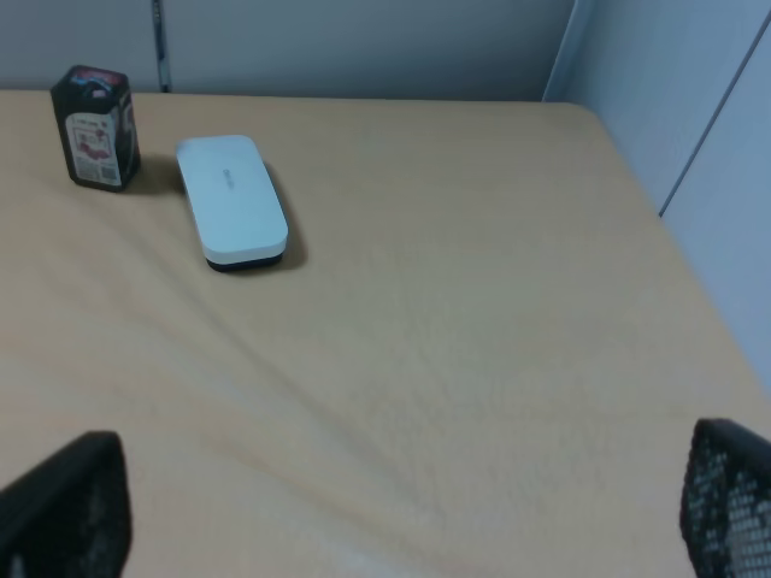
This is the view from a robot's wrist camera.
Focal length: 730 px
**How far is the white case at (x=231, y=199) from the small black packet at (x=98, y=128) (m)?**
roughly 0.103 meters

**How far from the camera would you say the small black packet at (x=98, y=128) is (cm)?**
roughly 51.9 centimeters

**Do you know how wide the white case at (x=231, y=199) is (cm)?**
roughly 6.3 centimeters

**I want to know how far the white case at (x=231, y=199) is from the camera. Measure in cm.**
roughly 52.9 centimeters

